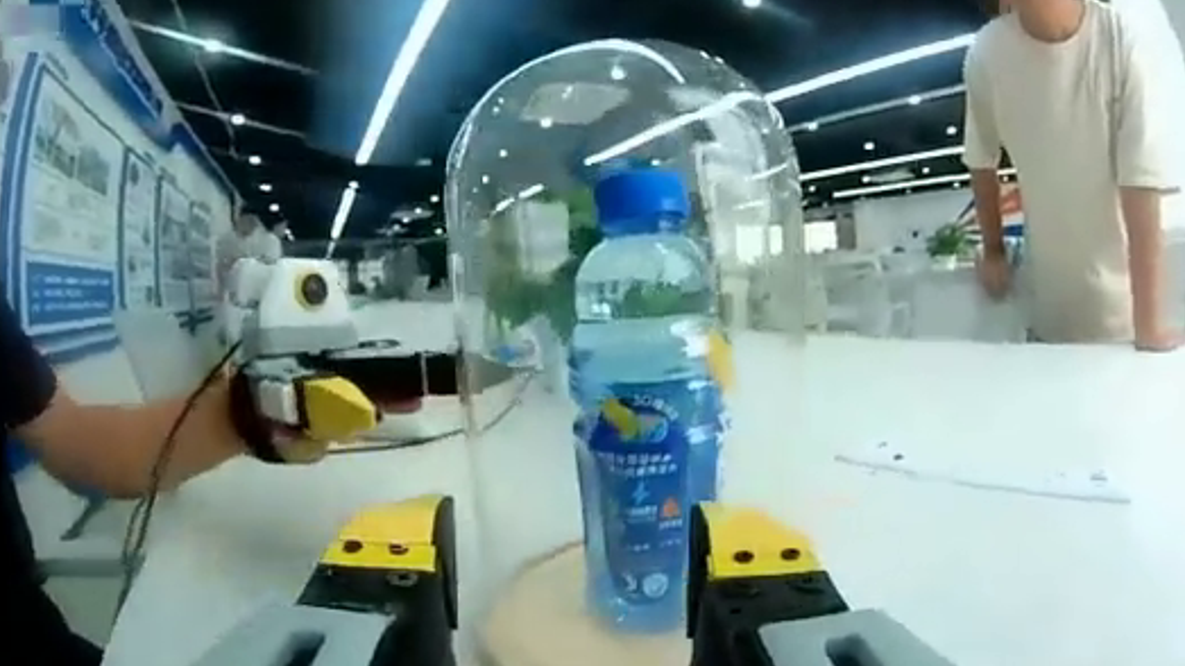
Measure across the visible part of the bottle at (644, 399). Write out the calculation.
Real span ~ 5.8 cm
Edges: (576, 399), (721, 399)
Span in the image = 721 - 576 = 145 px
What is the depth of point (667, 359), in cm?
17.5
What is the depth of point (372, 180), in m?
5.366
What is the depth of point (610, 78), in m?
0.177
